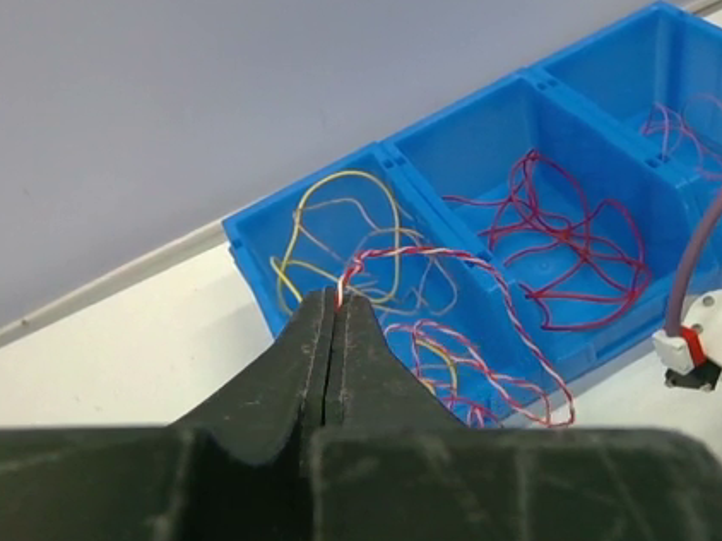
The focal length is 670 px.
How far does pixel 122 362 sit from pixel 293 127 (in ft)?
0.964

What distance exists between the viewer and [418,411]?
8.3 cm

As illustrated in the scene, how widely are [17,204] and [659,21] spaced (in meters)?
0.642

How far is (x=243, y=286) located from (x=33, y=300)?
0.835 feet

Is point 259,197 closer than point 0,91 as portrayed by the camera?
No

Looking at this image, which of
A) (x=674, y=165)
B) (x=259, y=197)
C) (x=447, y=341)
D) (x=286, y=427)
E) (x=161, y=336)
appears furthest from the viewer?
(x=259, y=197)

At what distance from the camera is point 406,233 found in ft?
1.839

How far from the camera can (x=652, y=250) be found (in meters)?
0.520

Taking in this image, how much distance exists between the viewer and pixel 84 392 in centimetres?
63.2

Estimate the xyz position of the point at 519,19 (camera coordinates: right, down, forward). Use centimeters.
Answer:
(17.5, -27.7, 72.4)

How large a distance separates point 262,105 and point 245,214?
0.174 meters

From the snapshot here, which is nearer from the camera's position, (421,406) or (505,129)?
(421,406)

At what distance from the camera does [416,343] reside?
55.7cm

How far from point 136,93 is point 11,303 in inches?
11.18

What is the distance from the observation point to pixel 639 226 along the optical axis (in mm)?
524

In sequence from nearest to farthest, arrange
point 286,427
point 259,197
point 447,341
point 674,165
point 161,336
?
point 286,427
point 674,165
point 447,341
point 161,336
point 259,197

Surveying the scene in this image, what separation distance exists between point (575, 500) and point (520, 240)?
1.921ft

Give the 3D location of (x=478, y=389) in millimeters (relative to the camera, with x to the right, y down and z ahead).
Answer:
(80, 81, 463)

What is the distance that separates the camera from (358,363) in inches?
3.98

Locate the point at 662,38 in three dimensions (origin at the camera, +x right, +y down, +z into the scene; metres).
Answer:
(0.284, -0.218, 0.613)

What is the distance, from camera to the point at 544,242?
1.949 feet

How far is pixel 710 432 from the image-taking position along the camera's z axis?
455 millimetres

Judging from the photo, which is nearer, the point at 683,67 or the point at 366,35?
the point at 683,67
